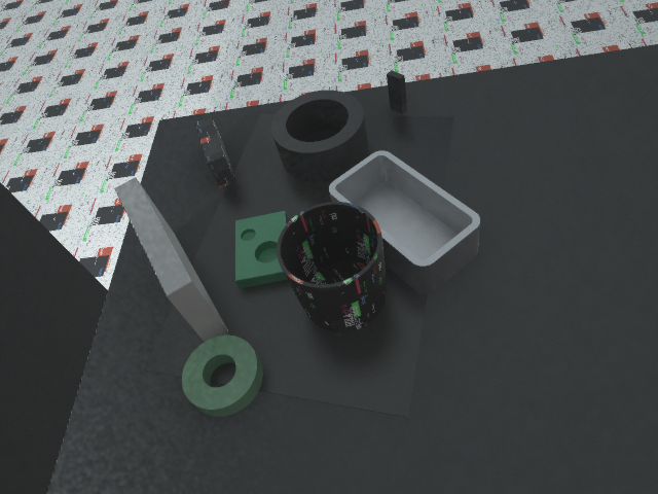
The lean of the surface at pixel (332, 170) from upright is 0°.
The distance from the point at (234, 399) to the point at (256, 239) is 18 centimeters.
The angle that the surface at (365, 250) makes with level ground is 86°.
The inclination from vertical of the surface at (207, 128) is 90°.
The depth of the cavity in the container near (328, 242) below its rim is 9 centimeters.
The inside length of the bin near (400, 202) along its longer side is 13 centimeters.
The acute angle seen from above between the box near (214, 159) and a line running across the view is 71°.
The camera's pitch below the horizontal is 52°.
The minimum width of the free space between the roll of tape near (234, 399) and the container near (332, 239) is 6 centimeters.
